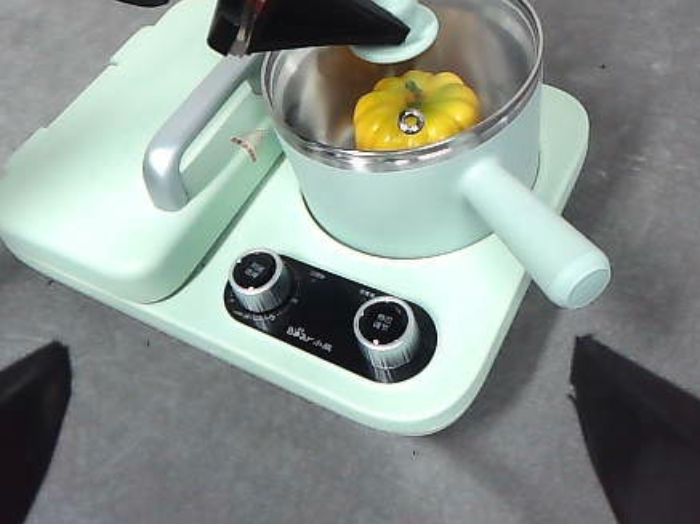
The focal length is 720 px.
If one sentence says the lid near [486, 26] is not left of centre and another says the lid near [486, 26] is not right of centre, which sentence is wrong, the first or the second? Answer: the second
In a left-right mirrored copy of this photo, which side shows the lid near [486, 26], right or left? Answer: left
